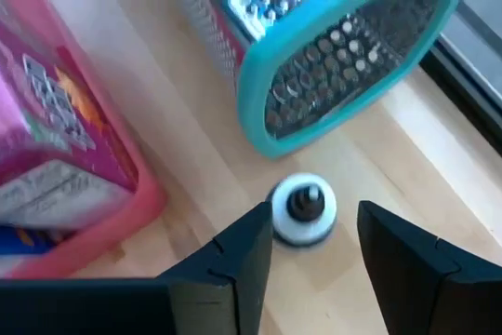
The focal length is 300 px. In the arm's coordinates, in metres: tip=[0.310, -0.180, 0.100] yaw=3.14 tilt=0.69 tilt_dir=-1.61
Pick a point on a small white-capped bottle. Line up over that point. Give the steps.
Small white-capped bottle: at (304, 209)
Going straight down, the gripper lands at: (319, 221)
Offset right in the picture ≈ -0.006 m
Offset up in the picture ≈ 0.004 m
Picture right, in the arm's axes = (cos(yaw), sin(yaw)) = (cos(3.14), sin(3.14)) = (-1.000, 0.002)
Picture up, in the arm's axes = (-sin(yaw), cos(yaw)) = (-0.002, -1.000)
Move = offset right · picture right + offset up · picture up = -0.006 · (-1.000, 0.002) + 0.004 · (-0.002, -1.000) = (0.006, -0.004) m
Goal = tip + move = (0.310, -0.180) + (0.006, -0.004) = (0.316, -0.184) m
Length of the move = √(0.006² + (-0.004)²) = 0.007 m
Lined up before moving (within 0.02 m)? 0.007 < 0.02, so yes
